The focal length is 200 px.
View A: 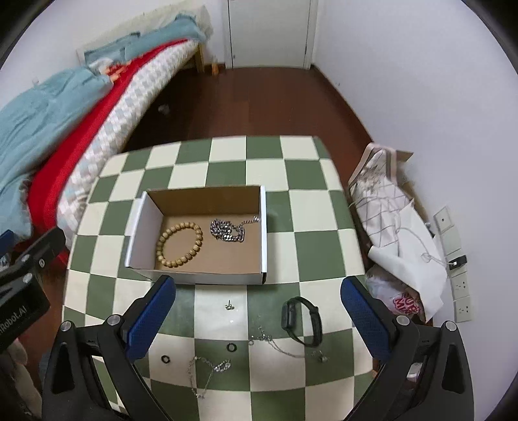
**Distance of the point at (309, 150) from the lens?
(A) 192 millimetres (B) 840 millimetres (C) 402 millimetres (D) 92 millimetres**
(C) 402 millimetres

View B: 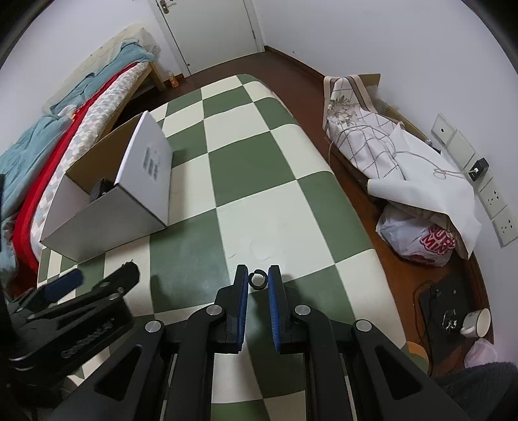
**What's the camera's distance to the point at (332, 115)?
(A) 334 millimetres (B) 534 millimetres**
(B) 534 millimetres

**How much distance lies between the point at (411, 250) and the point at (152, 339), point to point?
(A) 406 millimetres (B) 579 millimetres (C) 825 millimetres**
(B) 579 millimetres

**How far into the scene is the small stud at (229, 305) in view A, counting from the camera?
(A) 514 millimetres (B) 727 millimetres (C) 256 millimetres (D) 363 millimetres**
(C) 256 millimetres

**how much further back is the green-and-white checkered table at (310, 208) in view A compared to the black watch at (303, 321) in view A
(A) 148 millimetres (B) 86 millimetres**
(B) 86 millimetres

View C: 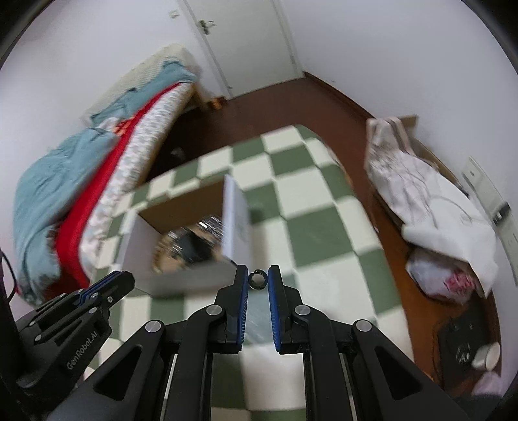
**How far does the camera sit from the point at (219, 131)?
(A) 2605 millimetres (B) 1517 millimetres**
(B) 1517 millimetres

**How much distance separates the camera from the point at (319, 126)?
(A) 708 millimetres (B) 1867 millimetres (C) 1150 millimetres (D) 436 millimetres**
(C) 1150 millimetres

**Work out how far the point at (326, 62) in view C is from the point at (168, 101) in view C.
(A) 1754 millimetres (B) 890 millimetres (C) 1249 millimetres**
(C) 1249 millimetres

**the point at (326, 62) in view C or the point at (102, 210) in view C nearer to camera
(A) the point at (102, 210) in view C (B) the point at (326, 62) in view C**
(A) the point at (102, 210) in view C

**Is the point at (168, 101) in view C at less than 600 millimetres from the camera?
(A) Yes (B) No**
(B) No

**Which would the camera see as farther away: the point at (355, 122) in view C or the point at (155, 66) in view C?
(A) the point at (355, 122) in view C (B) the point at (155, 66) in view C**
(B) the point at (155, 66) in view C

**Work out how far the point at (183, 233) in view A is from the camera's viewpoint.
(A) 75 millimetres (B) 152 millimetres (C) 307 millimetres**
(C) 307 millimetres

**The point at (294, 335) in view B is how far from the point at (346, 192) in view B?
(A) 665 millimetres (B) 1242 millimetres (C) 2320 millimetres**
(A) 665 millimetres

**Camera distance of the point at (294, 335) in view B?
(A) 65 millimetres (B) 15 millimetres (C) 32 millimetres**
(A) 65 millimetres

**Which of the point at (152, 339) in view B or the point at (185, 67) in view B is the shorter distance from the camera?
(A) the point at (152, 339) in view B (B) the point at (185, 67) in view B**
(A) the point at (152, 339) in view B

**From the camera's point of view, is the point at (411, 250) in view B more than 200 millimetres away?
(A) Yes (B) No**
(A) Yes

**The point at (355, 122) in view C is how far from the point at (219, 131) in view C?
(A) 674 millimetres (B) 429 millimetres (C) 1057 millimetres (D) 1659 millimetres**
(C) 1057 millimetres

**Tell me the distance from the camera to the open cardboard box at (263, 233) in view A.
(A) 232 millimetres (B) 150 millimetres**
(A) 232 millimetres

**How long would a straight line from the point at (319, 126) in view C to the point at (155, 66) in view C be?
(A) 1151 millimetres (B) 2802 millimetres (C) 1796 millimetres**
(C) 1796 millimetres

